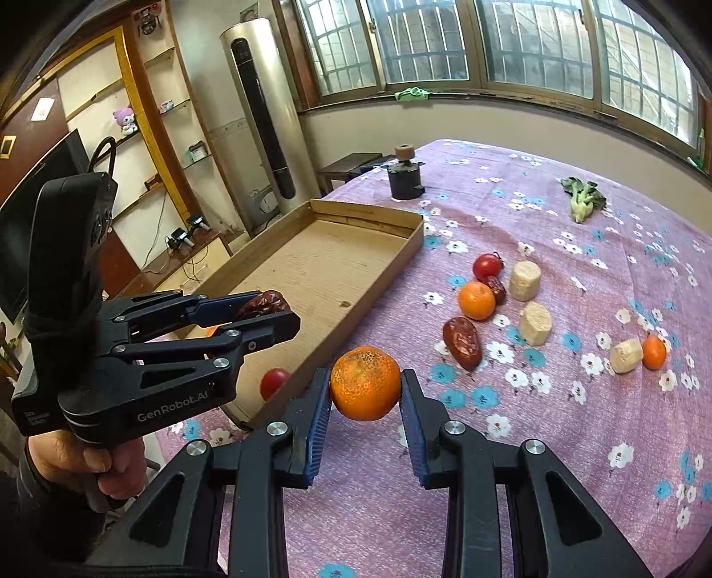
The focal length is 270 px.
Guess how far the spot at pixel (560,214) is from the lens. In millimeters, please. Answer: Looking through the camera, the spot at pixel (560,214) is about 345 millimeters away.
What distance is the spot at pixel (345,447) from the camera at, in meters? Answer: Relative to the camera, the spot at pixel (345,447) sits at a depth of 0.191 meters.
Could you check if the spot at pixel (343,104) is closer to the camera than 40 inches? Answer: No.
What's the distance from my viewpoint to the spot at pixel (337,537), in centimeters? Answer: Measured from the camera, the spot at pixel (337,537) is 14.1 centimeters away.
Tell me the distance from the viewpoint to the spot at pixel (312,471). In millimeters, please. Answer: The spot at pixel (312,471) lies at roughly 70 millimeters from the camera.
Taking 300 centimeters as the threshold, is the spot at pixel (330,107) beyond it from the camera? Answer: No.
